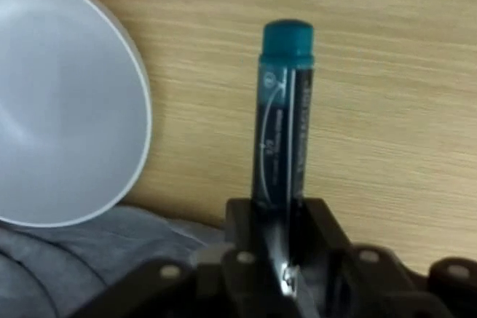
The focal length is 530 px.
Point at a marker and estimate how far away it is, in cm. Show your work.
Location: (285, 63)
Endpoints: (254, 154), (305, 157)
Apparent span = √((305 - 254)² + (157 - 154)²) = 51 px
Physical span ≈ 1.5 cm
Distance from the camera = focal length × physical span / apparent span = 530 × 1.5 / 51 = 15.6 cm
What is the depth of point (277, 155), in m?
0.15
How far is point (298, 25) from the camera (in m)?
0.14
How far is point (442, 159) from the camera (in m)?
0.37
